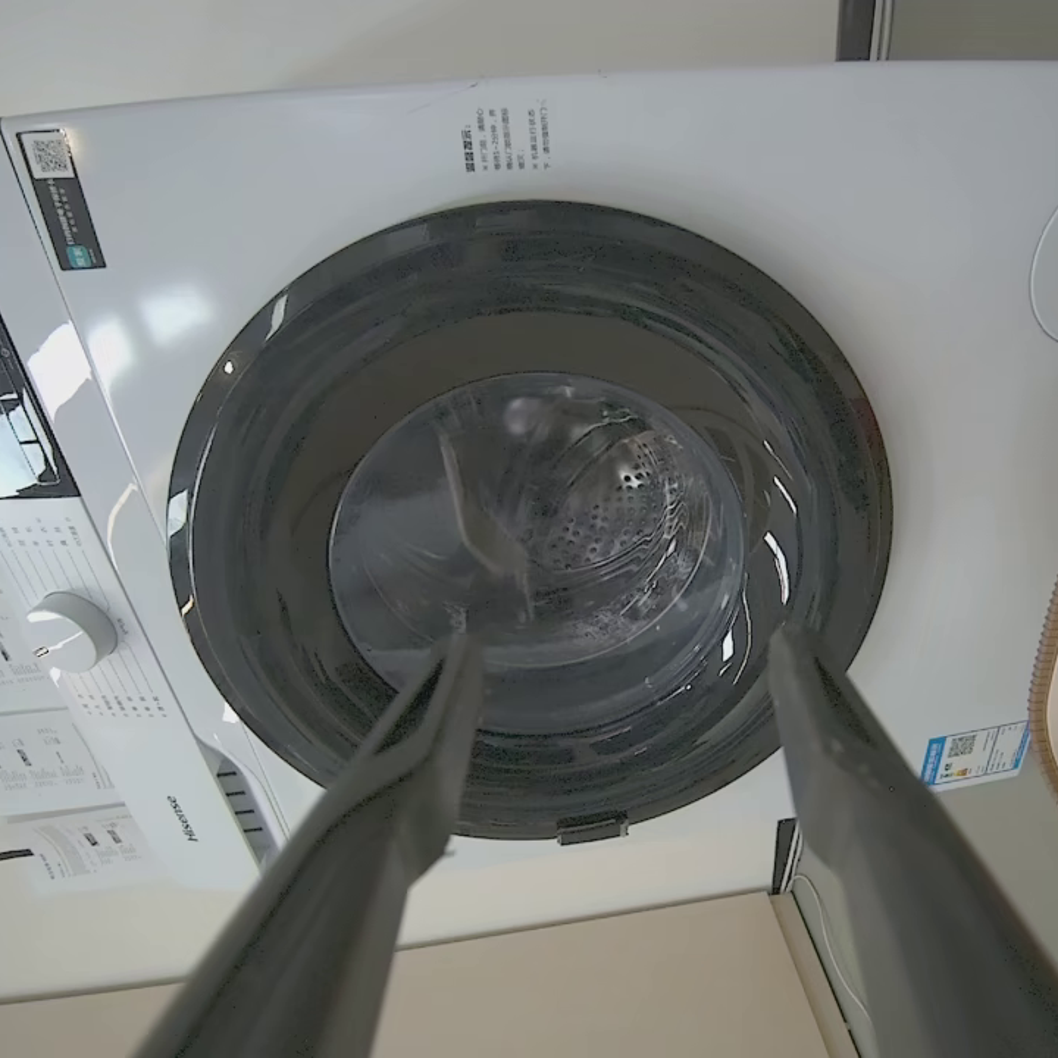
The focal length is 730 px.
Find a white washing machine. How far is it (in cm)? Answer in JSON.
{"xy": [614, 369], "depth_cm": 46.6}
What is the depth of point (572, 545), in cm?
57.9
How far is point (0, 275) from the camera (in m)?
0.414
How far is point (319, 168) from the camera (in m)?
0.392
